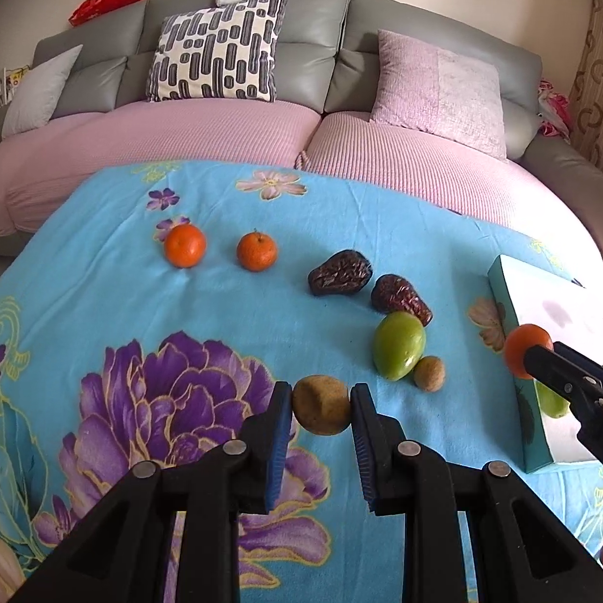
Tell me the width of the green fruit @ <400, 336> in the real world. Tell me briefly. It measures about 3.7 centimetres.
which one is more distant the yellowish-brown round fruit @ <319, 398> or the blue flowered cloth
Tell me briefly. I think the blue flowered cloth.
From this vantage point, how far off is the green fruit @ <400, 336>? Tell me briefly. About 19.9 centimetres.
